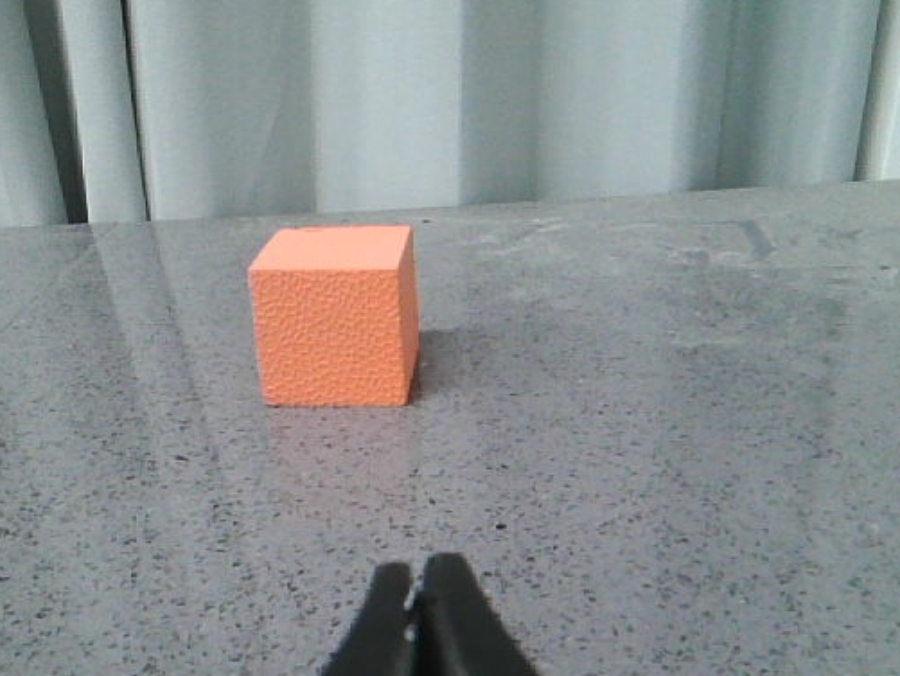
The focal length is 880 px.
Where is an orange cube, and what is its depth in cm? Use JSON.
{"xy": [336, 315], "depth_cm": 34.8}
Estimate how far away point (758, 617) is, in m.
0.241
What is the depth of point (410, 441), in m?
0.337
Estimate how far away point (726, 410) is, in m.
0.348
